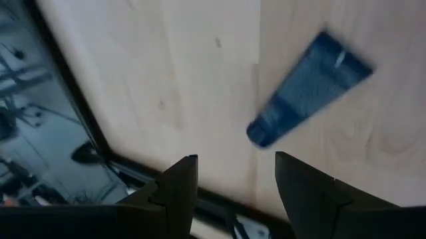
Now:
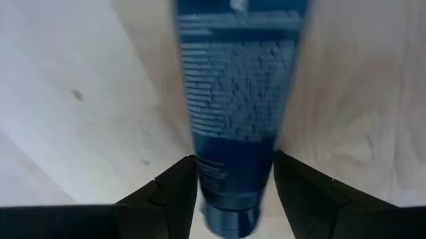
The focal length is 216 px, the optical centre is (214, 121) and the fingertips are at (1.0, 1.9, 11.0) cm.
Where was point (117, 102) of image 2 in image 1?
[235, 53]
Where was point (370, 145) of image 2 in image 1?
[355, 129]
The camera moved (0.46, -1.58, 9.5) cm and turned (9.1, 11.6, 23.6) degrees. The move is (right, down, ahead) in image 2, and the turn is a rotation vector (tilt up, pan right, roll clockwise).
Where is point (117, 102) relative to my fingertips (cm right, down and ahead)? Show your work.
Match in image 1: (235, 53)
Lens distortion: small
Without the rotation = (235, 53) rotated by (-9.1, -11.6, -23.6) degrees = (171, 94)
Parallax in x = 171 - 117 = 54 px
Pixels from centre = 171 - 214 = -43 px
Depth = (focal length · move right - pixels from centre · move ahead) / parallax = (216 · 0.46 - (-43) · 9.5) / 54 = (99.36 - (-408.5)) / 54 = 507.86 / 54 = 9.4 cm
Right of the camera = (x - centre x) · depth / focal length = (117 - 214) · 9.4 / 216 = -4.2 cm
Down from the camera = (y - centre y) · depth / focal length = (102 - 121) · 9.4 / 216 = -0.8 cm
Offset = (right, down, depth) - fingertips = (-4.2, -0.8, 9.4) - (1.0, 1.9, 11.0) = (-5.2, -2.7, -1.6) cm
Between the fingers? no
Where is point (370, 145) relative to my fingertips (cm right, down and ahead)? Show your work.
Match in image 1: (355, 129)
Lens distortion: small
Without the rotation = (355, 129) rotated by (-9.1, -11.6, -23.6) degrees = (299, 117)
Parallax in x = 299 - 370 = -71 px
Pixels from centre = 299 - 214 = 85 px
Depth = (focal length · move right - pixels from centre · move ahead) / parallax = (216 · 0.46 - 85 · 9.5) / (-71) = (99.36 - 807.5) / (-71) = -708.14 / (-71) = 10.0 cm
Right of the camera = (x - centre x) · depth / focal length = (370 - 214) · 10.0 / 216 = 7.2 cm
Down from the camera = (y - centre y) · depth / focal length = (145 - 121) · 10.0 / 216 = 1.1 cm
Offset = (right, down, depth) - fingertips = (7.2, 1.1, 10.0) - (1.0, 1.9, 11.0) = (6.2, -0.8, -1.0) cm
Between the fingers? no
